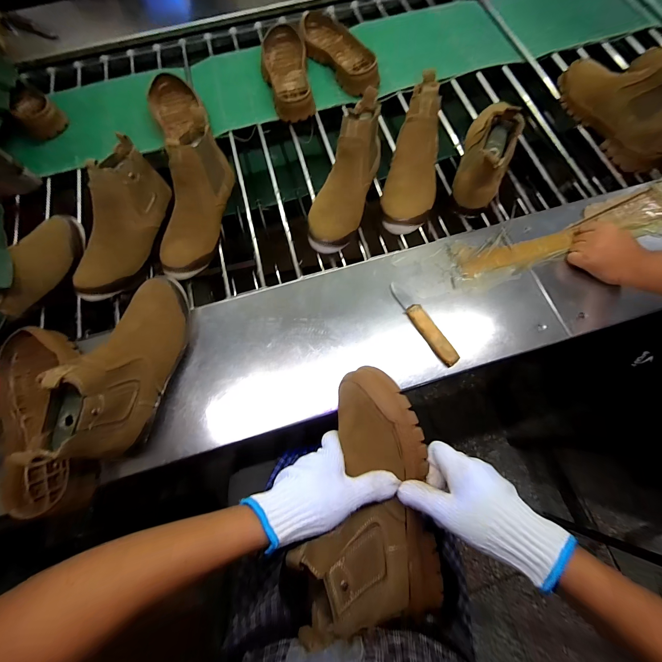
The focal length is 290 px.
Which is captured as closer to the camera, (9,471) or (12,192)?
(9,471)

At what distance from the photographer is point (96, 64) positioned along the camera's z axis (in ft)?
2.54

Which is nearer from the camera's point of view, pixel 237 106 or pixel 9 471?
pixel 9 471

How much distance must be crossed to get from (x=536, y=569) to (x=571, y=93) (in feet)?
2.94

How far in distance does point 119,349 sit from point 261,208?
29.55 inches

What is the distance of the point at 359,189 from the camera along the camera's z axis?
54.1 cm

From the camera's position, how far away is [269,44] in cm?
75.3

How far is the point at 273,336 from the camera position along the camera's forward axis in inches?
19.31

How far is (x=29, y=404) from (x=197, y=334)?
0.27 m

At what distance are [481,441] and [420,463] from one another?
0.91m

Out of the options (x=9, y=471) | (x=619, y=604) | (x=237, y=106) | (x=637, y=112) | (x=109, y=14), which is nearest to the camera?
(x=619, y=604)

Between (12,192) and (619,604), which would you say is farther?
(12,192)

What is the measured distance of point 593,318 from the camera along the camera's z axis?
542mm

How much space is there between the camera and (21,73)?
73.0 cm

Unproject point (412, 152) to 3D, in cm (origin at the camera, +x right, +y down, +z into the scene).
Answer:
(14.9, -32.7, 53.8)

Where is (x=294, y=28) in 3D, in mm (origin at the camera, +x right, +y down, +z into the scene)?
(-92, -768, 747)

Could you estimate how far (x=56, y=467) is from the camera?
1.348 feet

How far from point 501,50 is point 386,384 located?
94.6 centimetres

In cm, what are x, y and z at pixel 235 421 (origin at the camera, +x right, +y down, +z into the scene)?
(-14.5, 13.8, 44.8)

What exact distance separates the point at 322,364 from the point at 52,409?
0.34 m

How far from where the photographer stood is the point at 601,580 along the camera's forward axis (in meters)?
0.24

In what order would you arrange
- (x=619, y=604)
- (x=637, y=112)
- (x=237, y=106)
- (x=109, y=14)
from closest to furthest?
(x=619, y=604)
(x=637, y=112)
(x=237, y=106)
(x=109, y=14)

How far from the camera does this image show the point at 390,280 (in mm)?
513
